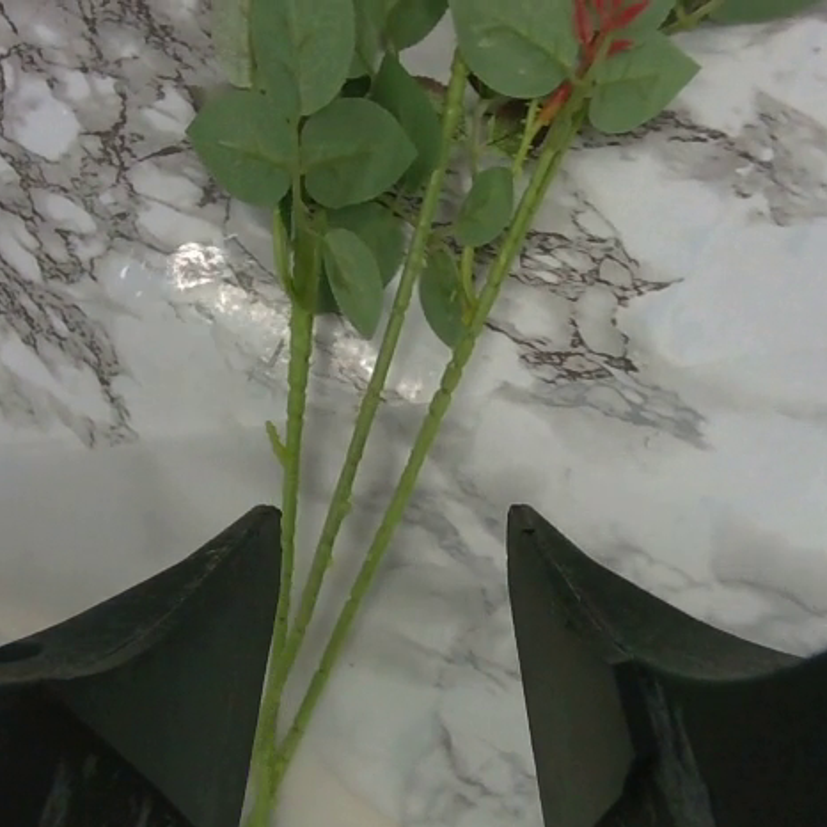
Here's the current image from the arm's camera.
> Is the green stem at x=559, y=141 right of the gripper or left of it?
right
> how far left or right do the fingers have to go to be in line with the leaf at x=357, y=149
[millimeters] Number only. Positive means left.
+12
> Is the leaf at x=357, y=149 beyond where the jaws end up after a 300 millimetres advance along their pointing direction?
No.
> I need the approach-axis distance from the fingertips to the green stem at x=559, y=141. [millimeters] Number only.
123
